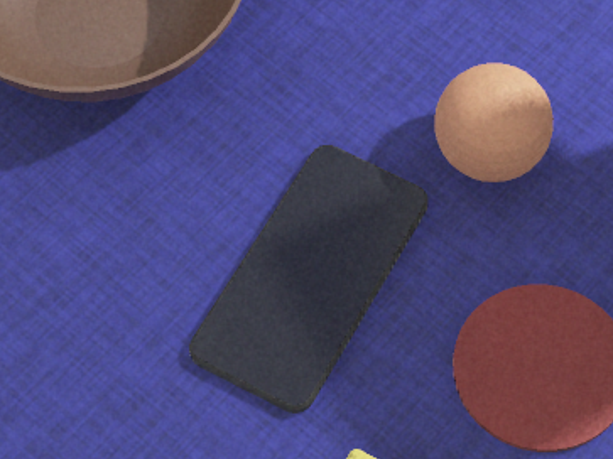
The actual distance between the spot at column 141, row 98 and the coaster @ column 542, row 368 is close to 28.2 centimeters.
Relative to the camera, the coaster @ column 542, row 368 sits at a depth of 89.6 centimeters.
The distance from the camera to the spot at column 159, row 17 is 100.3 centimeters.
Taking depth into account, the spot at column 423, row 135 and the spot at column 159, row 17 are 17.4 centimeters apart.
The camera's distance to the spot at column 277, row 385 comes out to 88.9 centimeters.
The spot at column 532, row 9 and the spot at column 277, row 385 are 29.1 centimeters apart.
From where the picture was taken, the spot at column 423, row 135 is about 96.9 centimeters away.
